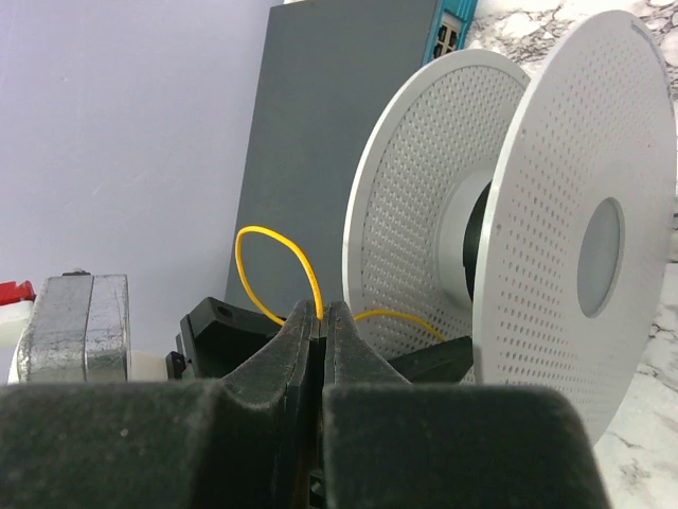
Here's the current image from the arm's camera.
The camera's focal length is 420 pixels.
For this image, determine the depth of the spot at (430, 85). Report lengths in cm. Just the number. 17.7
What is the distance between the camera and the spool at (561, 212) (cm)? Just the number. 15.1
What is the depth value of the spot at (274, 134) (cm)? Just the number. 51.9
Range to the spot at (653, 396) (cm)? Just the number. 25.4
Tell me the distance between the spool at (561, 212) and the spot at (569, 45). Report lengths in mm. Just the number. 56
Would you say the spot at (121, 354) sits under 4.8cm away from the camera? no
